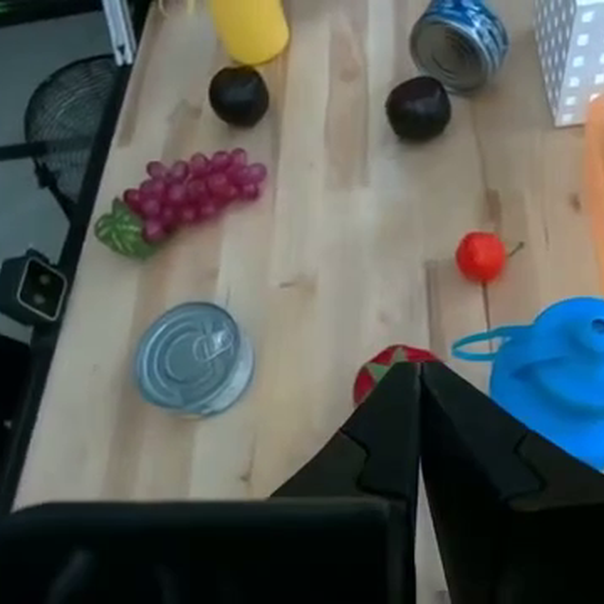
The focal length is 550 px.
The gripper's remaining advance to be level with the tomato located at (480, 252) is 0.294 meters.
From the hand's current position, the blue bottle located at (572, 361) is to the right.
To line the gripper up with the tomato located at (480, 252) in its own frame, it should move 0.067 meters right and 0.054 meters down.
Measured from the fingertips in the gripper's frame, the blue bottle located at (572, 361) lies 0.063 meters right, 0.038 meters down and 0.087 meters forward.
